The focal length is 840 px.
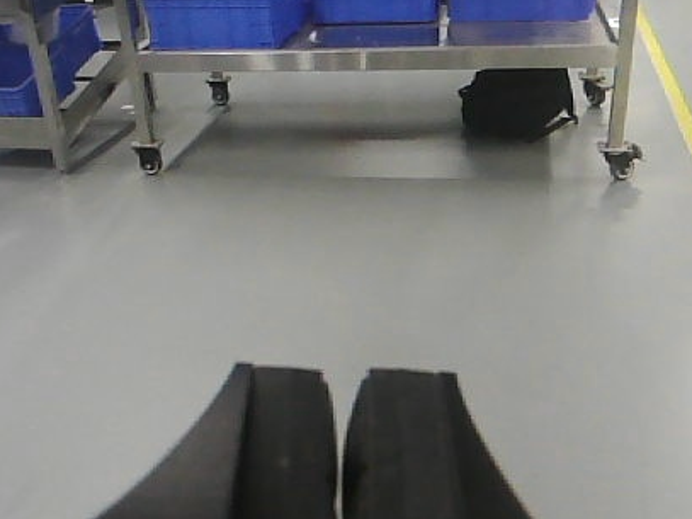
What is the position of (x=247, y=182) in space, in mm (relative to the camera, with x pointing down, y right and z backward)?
(-228, -290, -2481)

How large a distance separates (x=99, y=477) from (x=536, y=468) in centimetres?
72.2

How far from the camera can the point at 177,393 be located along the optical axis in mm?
1602

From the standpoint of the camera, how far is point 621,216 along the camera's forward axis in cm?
217.1

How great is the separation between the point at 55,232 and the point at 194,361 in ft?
2.562

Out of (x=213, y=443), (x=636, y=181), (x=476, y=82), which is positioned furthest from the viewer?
(x=476, y=82)

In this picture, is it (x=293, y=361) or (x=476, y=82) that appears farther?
(x=476, y=82)

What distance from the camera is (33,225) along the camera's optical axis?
2.283 meters

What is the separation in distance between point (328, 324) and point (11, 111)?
1.375m

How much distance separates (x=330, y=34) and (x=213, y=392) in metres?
1.306

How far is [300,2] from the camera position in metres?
2.602

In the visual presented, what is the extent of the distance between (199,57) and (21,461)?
1335 millimetres

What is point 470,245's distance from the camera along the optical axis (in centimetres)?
207.3

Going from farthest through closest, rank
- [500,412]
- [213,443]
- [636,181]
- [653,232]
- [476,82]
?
[476,82] > [636,181] > [653,232] > [500,412] > [213,443]

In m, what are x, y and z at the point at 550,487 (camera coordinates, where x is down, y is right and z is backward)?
(0.360, 0.323, -1.356)

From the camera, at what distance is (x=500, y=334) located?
1.734 metres

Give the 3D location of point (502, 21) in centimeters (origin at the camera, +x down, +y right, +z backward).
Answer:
(-72.1, 47.4, -255.3)

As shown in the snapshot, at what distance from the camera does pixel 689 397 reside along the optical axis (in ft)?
5.047

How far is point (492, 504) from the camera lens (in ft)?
0.298

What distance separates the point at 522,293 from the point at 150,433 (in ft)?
2.808

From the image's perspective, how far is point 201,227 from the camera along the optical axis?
222.6 cm

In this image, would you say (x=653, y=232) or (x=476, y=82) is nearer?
(x=653, y=232)

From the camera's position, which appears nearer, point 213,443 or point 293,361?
point 213,443
